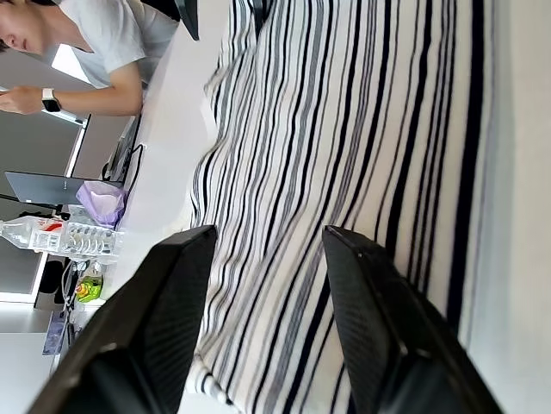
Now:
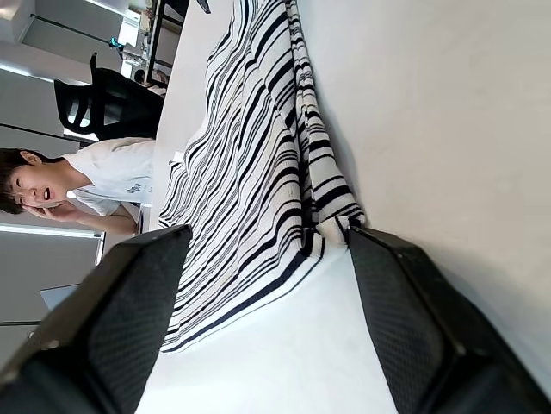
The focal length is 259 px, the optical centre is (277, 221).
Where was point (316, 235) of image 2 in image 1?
moved
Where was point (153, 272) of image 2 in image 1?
on the gripper
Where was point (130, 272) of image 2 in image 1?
on the gripper
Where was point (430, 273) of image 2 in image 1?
on the gripper
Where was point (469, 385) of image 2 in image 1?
on the gripper
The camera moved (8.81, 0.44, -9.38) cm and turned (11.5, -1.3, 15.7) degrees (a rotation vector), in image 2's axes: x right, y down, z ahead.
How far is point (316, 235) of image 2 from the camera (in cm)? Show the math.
Match in image 1: it moved, so can't triangulate
Estimated depth ≈ 10.0 cm
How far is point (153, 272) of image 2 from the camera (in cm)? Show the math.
Match in image 1: it moves with the camera, so can't triangulate
Estimated depth ≈ 7.3 cm
